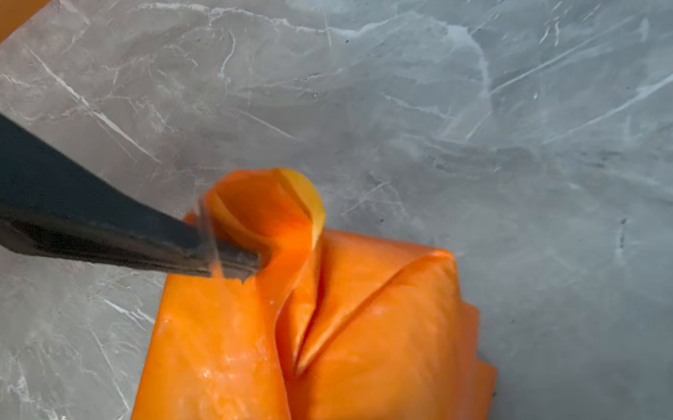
Query: From where this photo was taken, how far away is the spot at (643, 17)?
Result: Around 0.246 m.
Query: Taking the spot at (668, 35) as the reference, how far behind it is the spot at (316, 89) in depth?
Result: Around 0.071 m.
Query: By what amount is the spot at (640, 316) deeper than the spot at (276, 262)?
Result: Around 0.091 m.
Query: Work out how far the spot at (654, 225) is from the camera's viewpoint.
Result: Around 0.210 m.
Query: Work out how far the spot at (654, 225) is from the spot at (643, 17).
Result: Around 0.098 m.
Query: Say the depth of the spot at (290, 136).
Result: Around 0.304 m.
Query: In the actual world, the spot at (640, 316) is how far from the spot at (276, 262)?
Result: Around 0.167 m.
